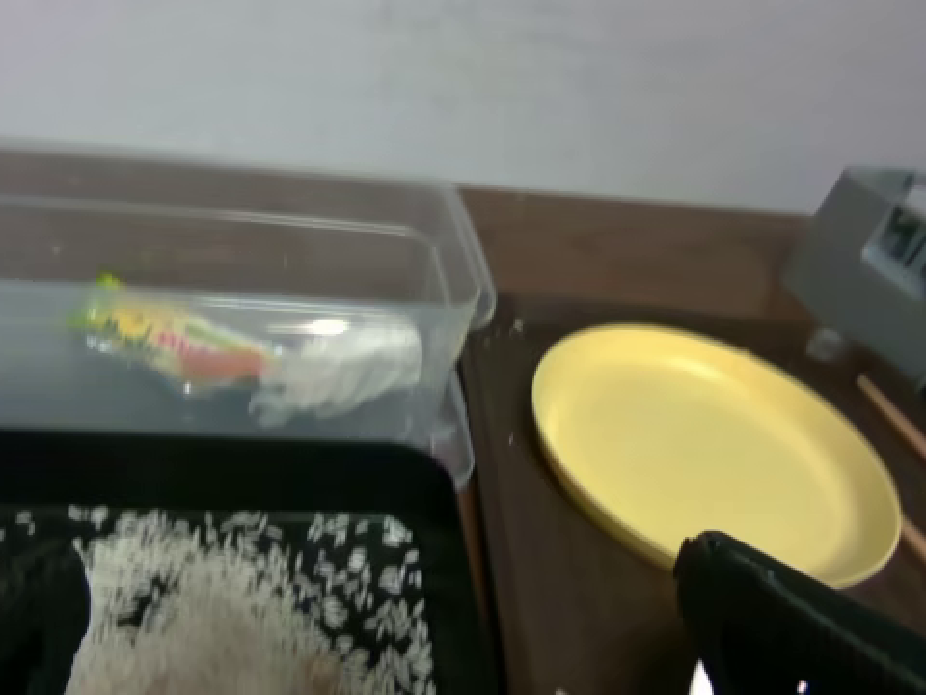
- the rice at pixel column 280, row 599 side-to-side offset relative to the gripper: left by 1.5 inches
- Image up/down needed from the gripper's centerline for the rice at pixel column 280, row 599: down
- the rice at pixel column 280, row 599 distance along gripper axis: 4.3 inches
